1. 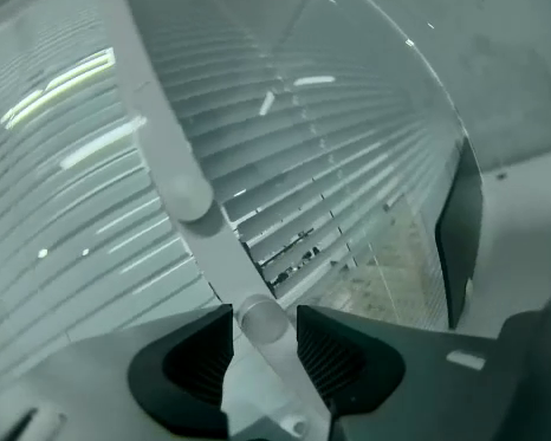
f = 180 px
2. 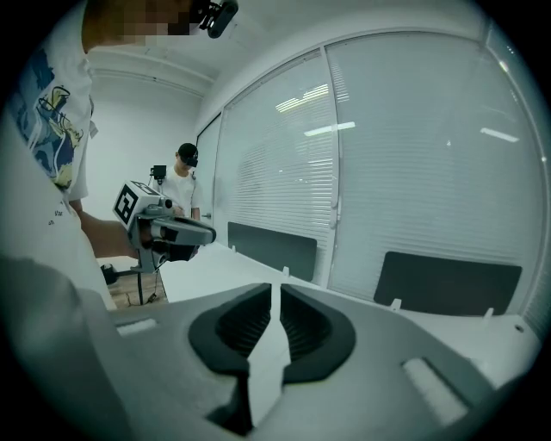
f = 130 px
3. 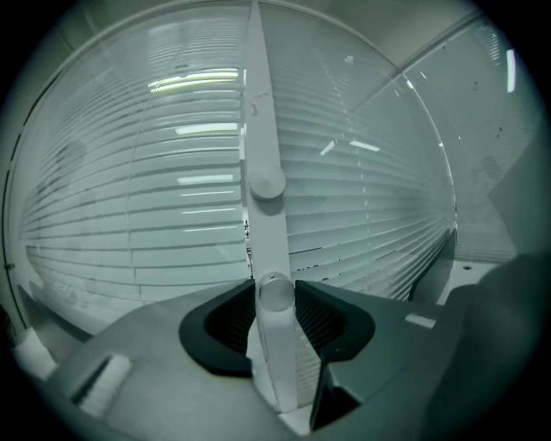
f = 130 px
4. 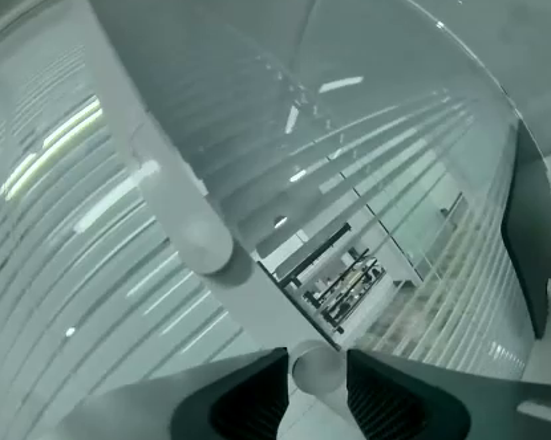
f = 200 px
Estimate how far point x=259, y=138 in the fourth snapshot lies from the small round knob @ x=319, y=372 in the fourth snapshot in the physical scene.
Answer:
About 186 millimeters, straight-line.
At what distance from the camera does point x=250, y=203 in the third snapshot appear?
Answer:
Its depth is about 113 millimeters.
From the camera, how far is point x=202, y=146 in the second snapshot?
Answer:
1592 millimeters.
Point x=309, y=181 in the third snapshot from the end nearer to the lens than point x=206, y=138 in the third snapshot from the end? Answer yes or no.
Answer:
yes
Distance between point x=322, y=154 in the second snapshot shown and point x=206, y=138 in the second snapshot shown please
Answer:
approx 1717 millimeters
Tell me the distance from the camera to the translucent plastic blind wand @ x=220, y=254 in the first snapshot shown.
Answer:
I'd estimate 118 millimeters.
